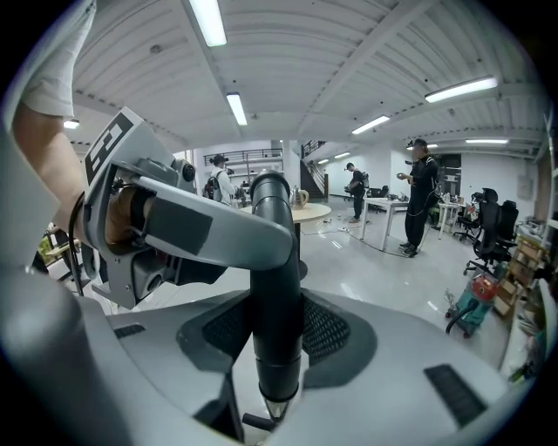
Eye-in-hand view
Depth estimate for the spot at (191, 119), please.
around 2.4 m
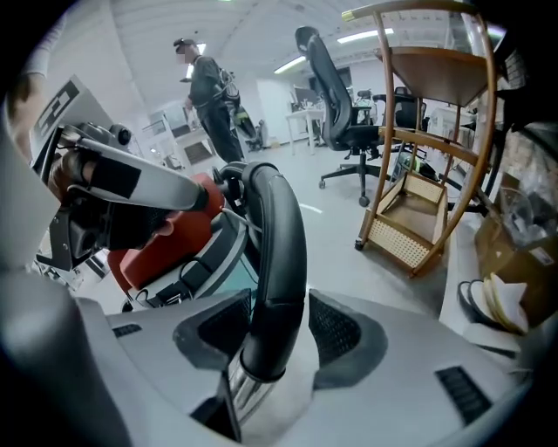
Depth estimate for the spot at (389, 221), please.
around 0.4 m
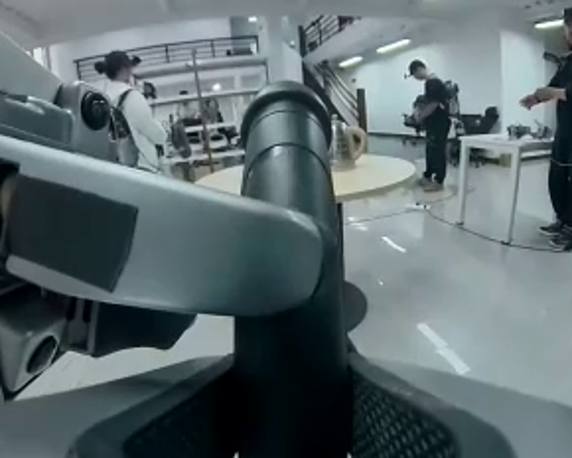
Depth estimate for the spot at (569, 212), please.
around 1.7 m
